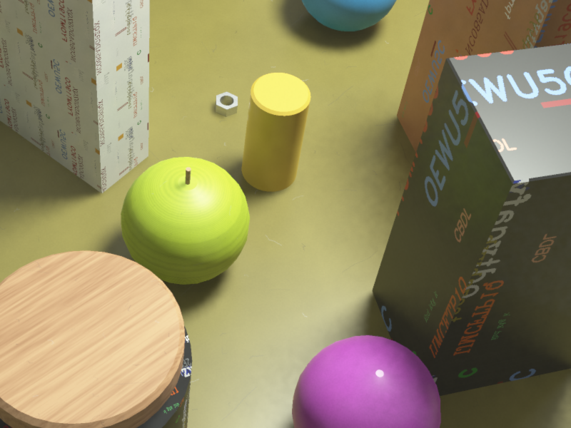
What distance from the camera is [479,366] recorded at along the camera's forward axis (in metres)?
0.48

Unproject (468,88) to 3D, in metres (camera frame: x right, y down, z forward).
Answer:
(0.072, -0.049, 0.393)

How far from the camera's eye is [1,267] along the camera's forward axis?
0.52 metres

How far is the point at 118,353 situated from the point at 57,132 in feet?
0.68

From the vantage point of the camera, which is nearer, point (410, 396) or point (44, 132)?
point (410, 396)

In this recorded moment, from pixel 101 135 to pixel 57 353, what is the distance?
0.18 m

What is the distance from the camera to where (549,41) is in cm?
45.5

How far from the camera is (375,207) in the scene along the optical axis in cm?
57.0

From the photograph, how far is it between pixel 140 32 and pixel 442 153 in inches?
6.64

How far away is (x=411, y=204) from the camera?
1.515 feet

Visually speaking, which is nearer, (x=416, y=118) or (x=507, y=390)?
(x=507, y=390)

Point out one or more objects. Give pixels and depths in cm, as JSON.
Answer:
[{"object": "nut", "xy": [226, 100], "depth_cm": 60.6}]

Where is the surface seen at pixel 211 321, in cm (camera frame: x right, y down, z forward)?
(-3.8, 5.5, 51.2)

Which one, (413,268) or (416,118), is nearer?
(413,268)

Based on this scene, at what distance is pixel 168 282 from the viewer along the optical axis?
52.3cm

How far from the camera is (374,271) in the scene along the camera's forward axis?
1.780 ft

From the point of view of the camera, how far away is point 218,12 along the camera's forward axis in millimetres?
659

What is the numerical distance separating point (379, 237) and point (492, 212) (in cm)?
17.5
